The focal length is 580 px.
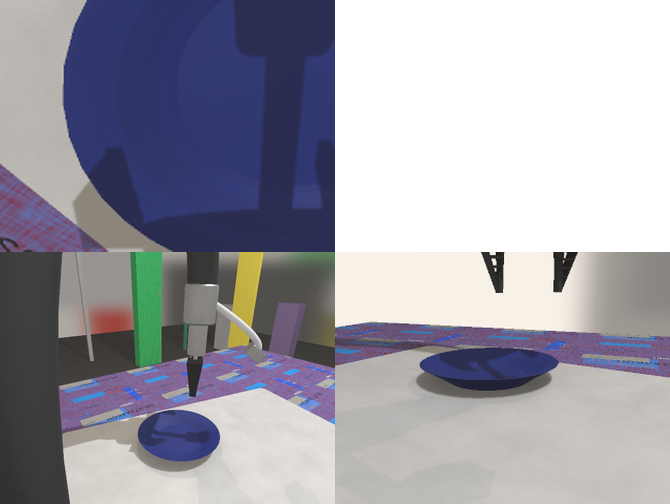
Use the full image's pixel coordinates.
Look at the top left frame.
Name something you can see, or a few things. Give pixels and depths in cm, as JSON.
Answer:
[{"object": "plate", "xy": [317, 68], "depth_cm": 22.7}]

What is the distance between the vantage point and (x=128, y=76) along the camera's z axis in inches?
8.86

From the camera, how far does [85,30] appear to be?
20.1 cm

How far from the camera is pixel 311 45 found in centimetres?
22.1

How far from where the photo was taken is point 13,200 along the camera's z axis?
290 millimetres
